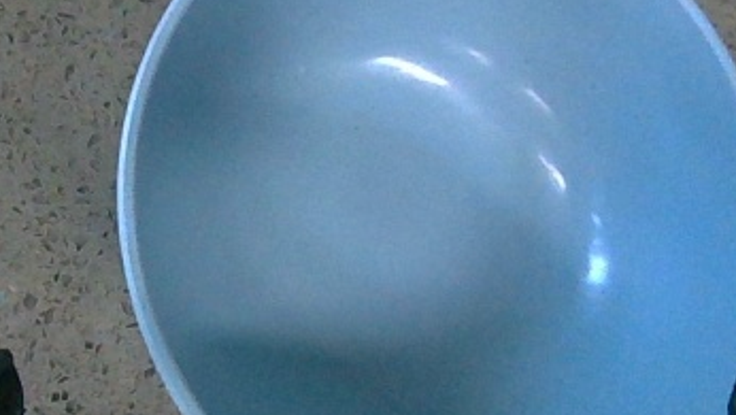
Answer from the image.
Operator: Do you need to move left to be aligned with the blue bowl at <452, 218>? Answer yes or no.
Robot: No
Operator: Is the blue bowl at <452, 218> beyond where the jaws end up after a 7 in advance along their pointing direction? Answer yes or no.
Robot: No
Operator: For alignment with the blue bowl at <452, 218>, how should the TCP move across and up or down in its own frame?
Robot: Right: 1.3 in, down: 1.5 in
